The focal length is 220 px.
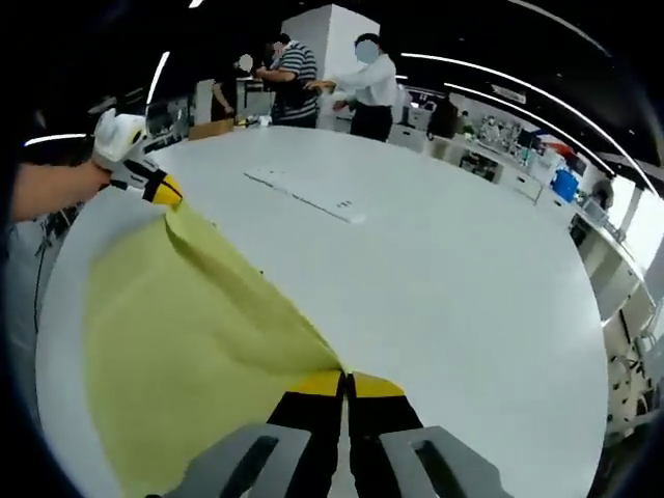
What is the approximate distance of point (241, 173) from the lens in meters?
0.402

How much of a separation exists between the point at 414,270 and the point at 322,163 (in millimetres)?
366

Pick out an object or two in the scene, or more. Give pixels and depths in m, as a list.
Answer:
- white table (446, 280): 0.206 m

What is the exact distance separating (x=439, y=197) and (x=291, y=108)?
1.282 metres

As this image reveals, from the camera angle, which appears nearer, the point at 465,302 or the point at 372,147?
the point at 465,302

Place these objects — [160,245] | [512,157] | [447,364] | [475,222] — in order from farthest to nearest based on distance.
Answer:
1. [512,157]
2. [475,222]
3. [160,245]
4. [447,364]

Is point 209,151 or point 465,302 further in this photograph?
point 209,151

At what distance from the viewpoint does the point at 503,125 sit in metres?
3.266

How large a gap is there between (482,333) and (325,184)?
0.326 m

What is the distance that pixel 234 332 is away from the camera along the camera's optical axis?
14.0cm

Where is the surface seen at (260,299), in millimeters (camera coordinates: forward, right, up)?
(155, -59, -23)

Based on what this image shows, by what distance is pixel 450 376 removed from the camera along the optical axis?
130 mm

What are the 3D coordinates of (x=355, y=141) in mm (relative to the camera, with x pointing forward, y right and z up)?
(715, 56, 466)

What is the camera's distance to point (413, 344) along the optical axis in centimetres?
15.1

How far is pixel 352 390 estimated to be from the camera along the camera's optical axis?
8.9 centimetres

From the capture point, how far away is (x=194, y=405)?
0.095m

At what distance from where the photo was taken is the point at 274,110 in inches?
45.46

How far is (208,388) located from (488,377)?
20.0 centimetres
